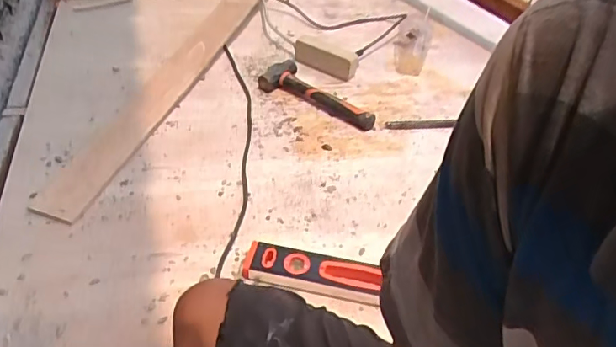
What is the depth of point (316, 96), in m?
1.143
